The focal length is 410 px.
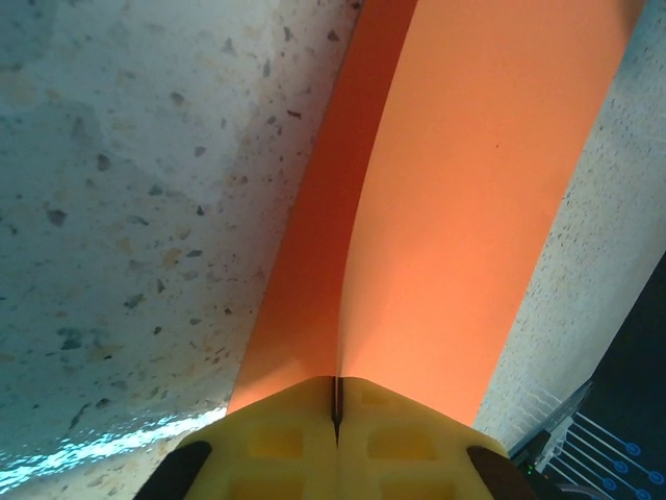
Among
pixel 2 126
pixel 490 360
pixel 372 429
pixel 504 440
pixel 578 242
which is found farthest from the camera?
pixel 504 440

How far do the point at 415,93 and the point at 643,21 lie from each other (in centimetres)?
13.8

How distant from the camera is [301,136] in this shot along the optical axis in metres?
0.076

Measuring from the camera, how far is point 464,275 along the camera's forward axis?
14.4 cm

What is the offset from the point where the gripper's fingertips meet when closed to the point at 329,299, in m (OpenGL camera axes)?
(-0.002, 0.023, 0.002)

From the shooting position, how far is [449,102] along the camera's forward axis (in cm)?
9.9

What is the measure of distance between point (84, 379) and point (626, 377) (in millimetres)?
762

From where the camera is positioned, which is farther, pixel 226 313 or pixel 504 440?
pixel 504 440

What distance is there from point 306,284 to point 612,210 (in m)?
0.255

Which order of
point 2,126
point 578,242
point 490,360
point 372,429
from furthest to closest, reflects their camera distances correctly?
point 578,242 → point 490,360 → point 372,429 → point 2,126

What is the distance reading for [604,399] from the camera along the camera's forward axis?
63.9 cm

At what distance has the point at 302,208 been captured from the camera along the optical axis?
83 mm

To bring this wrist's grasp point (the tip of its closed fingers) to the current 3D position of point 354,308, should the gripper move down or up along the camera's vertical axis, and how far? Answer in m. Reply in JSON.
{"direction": "up", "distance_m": 0.019}

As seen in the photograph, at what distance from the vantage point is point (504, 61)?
108 millimetres

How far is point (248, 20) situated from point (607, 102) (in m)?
0.174

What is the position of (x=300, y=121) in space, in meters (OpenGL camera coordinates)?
(-0.006, 0.024, -0.075)

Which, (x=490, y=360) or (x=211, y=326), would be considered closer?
(x=211, y=326)

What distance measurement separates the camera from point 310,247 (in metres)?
0.086

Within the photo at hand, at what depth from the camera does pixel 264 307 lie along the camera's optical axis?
8.9cm

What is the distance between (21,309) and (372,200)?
6.8cm

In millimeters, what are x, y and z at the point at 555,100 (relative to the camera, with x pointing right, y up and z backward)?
(76, 51, -138)

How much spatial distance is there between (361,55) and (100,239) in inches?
2.17

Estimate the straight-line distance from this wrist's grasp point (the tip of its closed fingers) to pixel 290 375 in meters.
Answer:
0.012

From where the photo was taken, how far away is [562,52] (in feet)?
0.419

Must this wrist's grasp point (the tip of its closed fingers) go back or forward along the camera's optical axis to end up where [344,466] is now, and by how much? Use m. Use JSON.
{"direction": "back", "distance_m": 0.036}

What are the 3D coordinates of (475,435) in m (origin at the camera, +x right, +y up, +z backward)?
(0.023, -0.030, -0.065)
